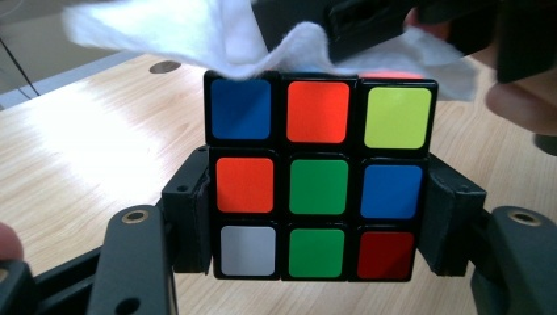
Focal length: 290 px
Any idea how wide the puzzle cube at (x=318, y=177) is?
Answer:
62 mm.
